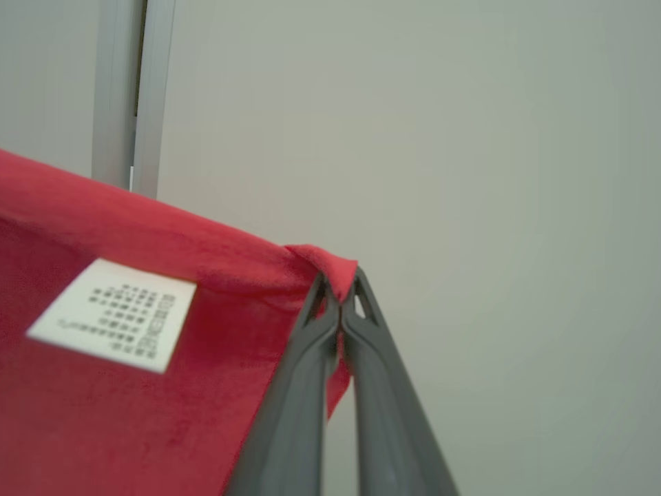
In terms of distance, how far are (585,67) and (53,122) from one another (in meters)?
0.658

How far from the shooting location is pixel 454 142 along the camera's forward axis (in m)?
0.414

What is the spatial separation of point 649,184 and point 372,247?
0.370 m

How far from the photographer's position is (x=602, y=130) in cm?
41.7

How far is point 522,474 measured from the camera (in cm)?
51.5

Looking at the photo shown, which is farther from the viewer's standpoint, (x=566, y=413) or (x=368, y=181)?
(x=566, y=413)

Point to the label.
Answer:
(114,313)

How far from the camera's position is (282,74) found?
396mm

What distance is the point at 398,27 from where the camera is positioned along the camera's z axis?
15.51 inches

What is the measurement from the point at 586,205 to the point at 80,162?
65.0 cm

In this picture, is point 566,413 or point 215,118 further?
point 566,413

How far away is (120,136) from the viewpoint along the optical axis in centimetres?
42.6

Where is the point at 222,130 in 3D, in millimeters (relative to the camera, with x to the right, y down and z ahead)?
(-128, -140, 401)

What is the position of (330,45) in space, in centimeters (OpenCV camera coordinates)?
(0.1, -23.8, 39.5)

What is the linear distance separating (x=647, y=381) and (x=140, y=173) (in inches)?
30.16

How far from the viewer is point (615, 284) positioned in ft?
1.492

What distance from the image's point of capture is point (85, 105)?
0.410 metres
